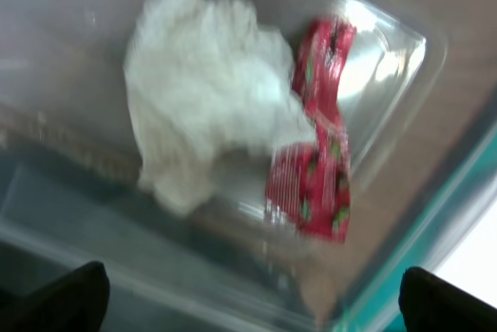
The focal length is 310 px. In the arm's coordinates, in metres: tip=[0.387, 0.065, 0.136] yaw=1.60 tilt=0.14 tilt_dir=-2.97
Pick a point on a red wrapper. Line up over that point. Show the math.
Red wrapper: pixel (308, 182)
Going straight down, the gripper lands at: (258, 157)
Error right in the image ≈ 0.032 m
Error up in the image ≈ -0.006 m
Image right, in the arm's axes = (cos(yaw), sin(yaw)) = (cos(1.60), sin(1.60)) = (-0.029, 1.000)
Image up, in the arm's axes = (-sin(yaw), cos(yaw)) = (-1.000, -0.029)
Move = error right · image right + error up · image up = 0.032 · (-0.029, 1.000) + (-0.006) · (-1.000, -0.029) = (0.005, 0.032) m
Target = tip + move = (0.387, 0.065) + (0.005, 0.032) = (0.392, 0.097) m
Distance to move = √(0.005² + 0.032²) = 0.032 m
Lined up before moving (within 0.02 m)? 0.032 ≥ 0.02, so no
